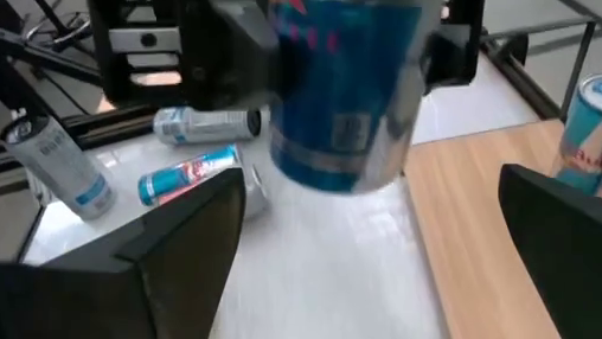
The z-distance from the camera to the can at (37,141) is 44.1 centimeters.
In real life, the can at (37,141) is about 15.9 centimeters long.
